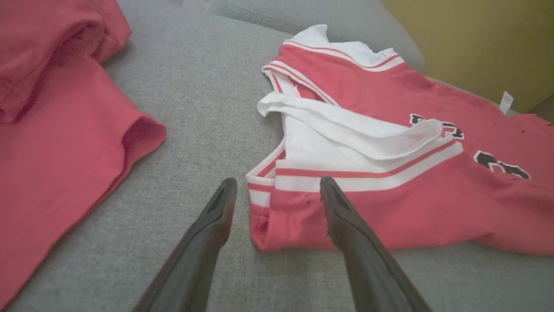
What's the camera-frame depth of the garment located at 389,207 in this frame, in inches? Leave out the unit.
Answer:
5.2
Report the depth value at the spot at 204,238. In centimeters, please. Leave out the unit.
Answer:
7.0
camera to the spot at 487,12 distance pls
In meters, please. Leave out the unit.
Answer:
0.439
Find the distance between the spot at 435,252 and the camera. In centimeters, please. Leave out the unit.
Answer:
13.9
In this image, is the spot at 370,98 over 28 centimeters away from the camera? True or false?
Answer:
False.
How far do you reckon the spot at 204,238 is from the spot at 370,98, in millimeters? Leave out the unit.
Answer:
212
